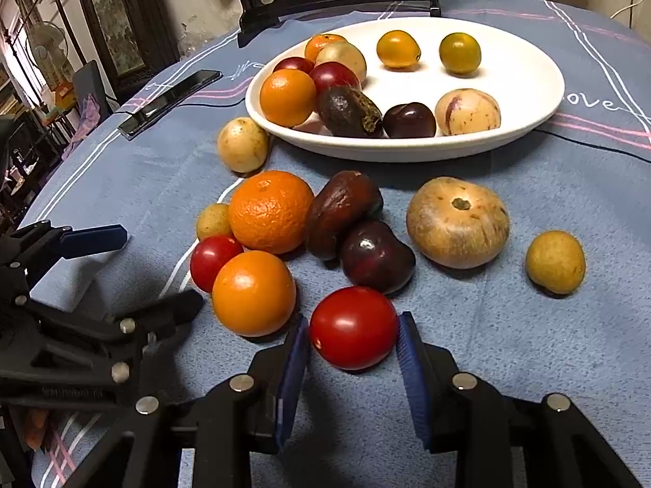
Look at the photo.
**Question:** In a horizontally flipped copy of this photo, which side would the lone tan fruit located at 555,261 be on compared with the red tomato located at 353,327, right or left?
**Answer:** Left

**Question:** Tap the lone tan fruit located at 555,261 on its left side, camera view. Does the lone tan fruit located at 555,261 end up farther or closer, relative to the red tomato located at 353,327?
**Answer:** Farther

